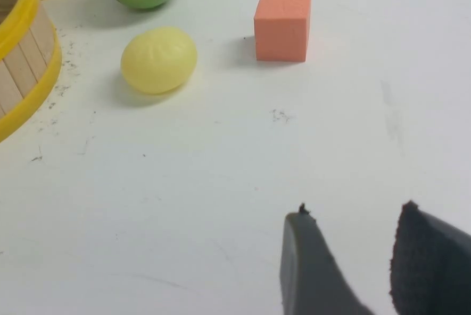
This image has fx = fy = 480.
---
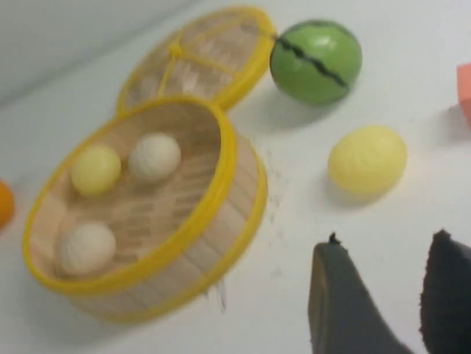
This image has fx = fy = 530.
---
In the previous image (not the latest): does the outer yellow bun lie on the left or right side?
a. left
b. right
a.
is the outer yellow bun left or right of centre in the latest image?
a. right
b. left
a.
